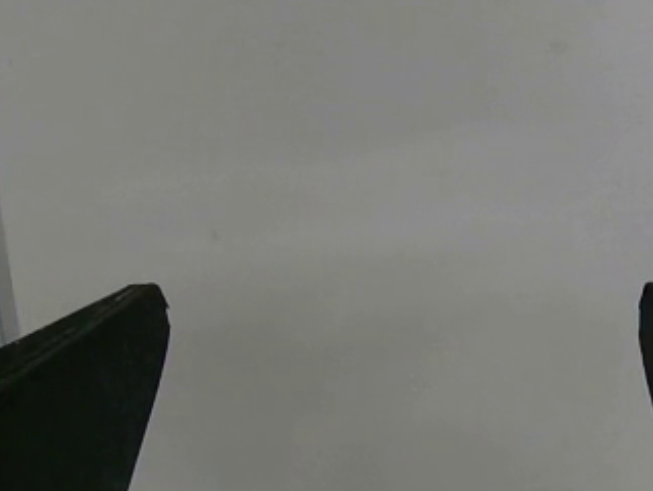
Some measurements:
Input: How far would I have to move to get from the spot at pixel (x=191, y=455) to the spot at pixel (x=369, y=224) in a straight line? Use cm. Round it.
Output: They're about 13 centimeters apart.
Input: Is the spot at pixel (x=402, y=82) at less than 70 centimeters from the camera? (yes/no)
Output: Yes.
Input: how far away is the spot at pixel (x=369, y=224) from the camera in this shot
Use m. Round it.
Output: Approximately 0.31 meters.
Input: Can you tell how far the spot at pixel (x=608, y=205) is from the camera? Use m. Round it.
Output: Looks like 0.28 meters.
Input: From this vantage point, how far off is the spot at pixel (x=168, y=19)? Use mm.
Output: Close to 333 millimeters.
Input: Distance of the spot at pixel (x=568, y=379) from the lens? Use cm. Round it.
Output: I'd say 29 centimeters.
